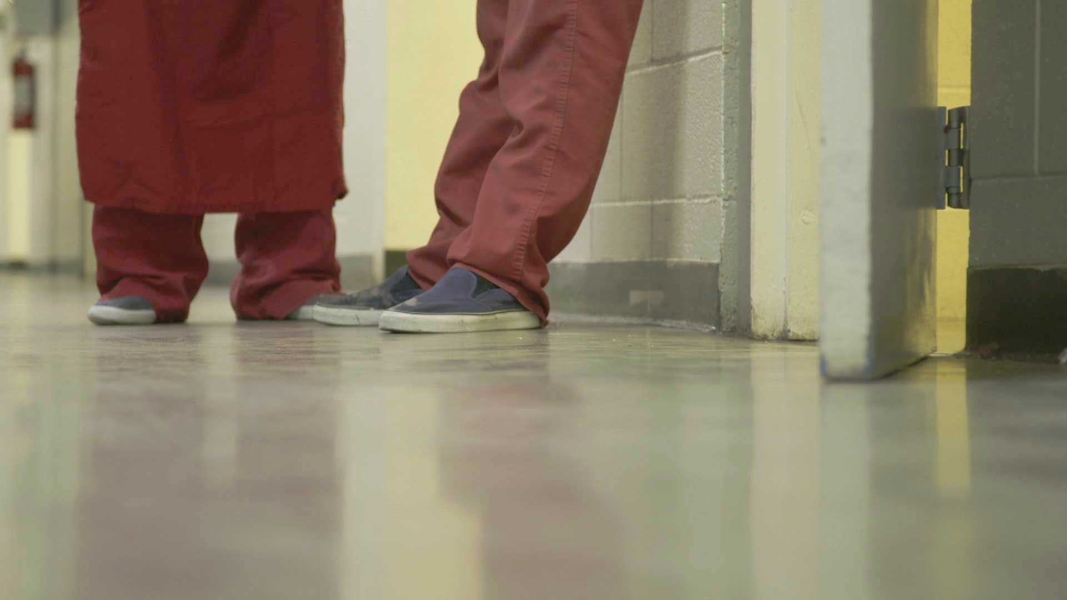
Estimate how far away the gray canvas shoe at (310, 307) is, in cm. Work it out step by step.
Edges: (285, 317), (345, 294)
Physical span parallel to the image plane ≈ 9.4 cm
Apparent span = √((345 - 285)² + (317 - 294)²) = 64 px
Focal length ≈ 4060 px
Distance = focal length × physical span / apparent span = 4060 × 9.4 / 64 = 596.3 cm
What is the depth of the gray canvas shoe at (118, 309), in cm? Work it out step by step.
Edges: (87, 314), (156, 314)
Physical span parallel to the image plane ≈ 9.9 cm
Apparent span = 156 - 87 = 69 px
Distance = focal length × physical span / apparent span = 4060 × 9.9 / 69 = 582.5 cm
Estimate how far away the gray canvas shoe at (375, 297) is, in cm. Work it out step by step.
Edges: (316, 321), (418, 284)
Physical span parallel to the image plane ≈ 15.4 cm
Apparent span = √((418 - 316)² + (321 - 284)²) = 109 px
Distance = focal length × physical span / apparent span = 4060 × 15.4 / 109 = 573.6 cm
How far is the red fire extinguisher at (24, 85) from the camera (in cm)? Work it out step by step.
Edges: (23, 50), (22, 130)
Physical span parallel to the image plane ≈ 33.6 cm
Apparent span = √((23 - 22)² + (130 - 50)²) = 80 px
Distance = focal length × physical span / apparent span = 4060 × 33.6 / 80 = 1705.2 cm
